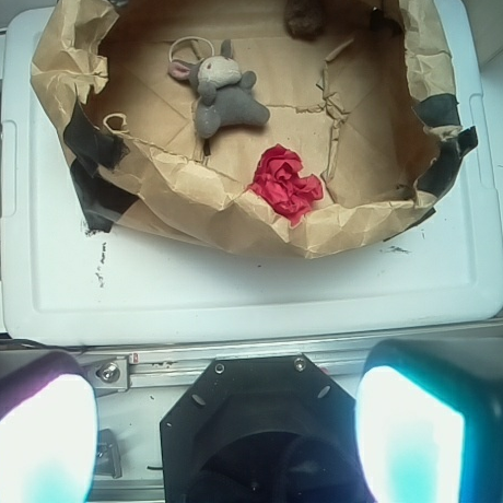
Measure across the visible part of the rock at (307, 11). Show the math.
Actual size ≈ 3.2 cm
Endpoints: (284, 11), (324, 11)
Apparent size = 324 − 284 = 40 px
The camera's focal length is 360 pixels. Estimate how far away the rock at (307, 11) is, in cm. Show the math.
Distance from the camera = focal length × actual size ÷ apparent size = 360 × 3.2 ÷ 40 = 28.8 cm
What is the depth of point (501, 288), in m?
0.28
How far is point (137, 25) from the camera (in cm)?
29.3
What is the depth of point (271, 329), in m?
0.28
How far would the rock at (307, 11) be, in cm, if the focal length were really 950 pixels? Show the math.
Distance from the camera = focal length × actual size ÷ apparent size = 950 × 3.2 ÷ 40 = 76.0 cm
